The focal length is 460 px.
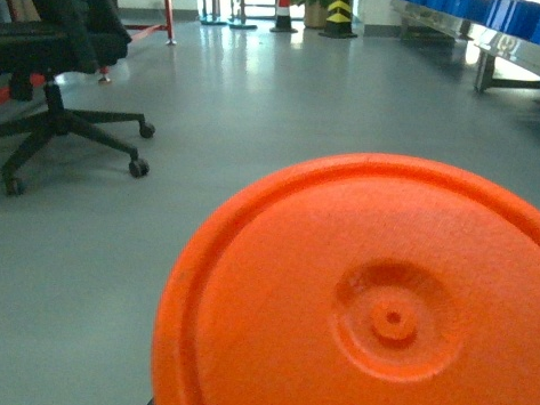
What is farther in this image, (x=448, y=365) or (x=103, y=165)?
(x=103, y=165)

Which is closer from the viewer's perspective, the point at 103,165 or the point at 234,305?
the point at 234,305

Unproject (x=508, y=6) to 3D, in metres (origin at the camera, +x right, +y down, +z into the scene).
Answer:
(1.081, -0.893, 2.068)

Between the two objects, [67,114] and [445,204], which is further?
[67,114]

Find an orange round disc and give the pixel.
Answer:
(404,337)

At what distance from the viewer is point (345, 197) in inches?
2.88

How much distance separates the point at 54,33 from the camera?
1388 millimetres

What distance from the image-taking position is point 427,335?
6.8 centimetres

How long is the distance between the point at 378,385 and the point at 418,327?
0.035 feet

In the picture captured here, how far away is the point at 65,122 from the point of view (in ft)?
5.280

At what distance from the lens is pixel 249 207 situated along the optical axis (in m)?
0.073

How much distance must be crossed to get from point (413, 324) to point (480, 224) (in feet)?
0.062

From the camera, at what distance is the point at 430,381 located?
0.065 m

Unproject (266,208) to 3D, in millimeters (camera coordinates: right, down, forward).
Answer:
(-1, 1, 74)

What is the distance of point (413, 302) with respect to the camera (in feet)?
0.228

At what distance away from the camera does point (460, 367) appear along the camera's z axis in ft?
0.214

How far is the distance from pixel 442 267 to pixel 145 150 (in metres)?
1.786
